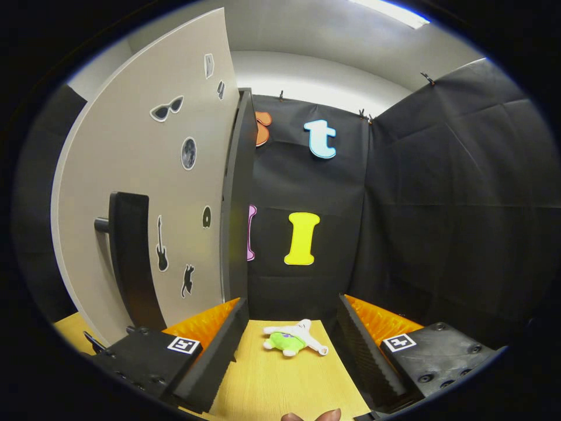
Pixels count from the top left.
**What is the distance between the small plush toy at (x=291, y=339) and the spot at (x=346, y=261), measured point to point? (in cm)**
65.2 centimetres

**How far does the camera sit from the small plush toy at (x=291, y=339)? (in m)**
0.502 metres

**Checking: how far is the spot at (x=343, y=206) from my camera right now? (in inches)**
40.2 inches

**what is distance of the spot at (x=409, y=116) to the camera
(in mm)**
668 millimetres

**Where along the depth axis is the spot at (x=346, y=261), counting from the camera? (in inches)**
40.3 inches

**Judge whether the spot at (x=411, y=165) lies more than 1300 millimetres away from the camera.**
no

